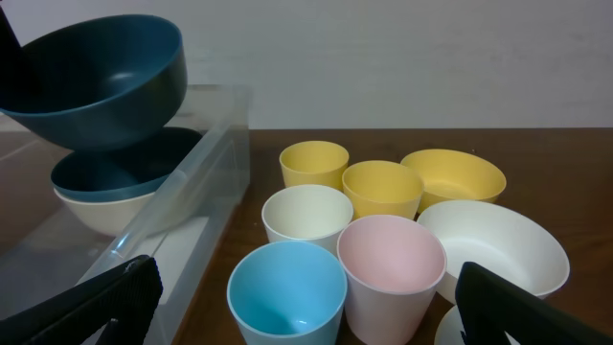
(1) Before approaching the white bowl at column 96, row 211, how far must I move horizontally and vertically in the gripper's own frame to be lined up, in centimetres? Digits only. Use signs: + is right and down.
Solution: (-20.7, 9.2)
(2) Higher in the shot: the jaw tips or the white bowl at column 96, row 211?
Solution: the white bowl at column 96, row 211
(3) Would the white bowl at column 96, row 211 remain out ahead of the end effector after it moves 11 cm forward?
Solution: yes
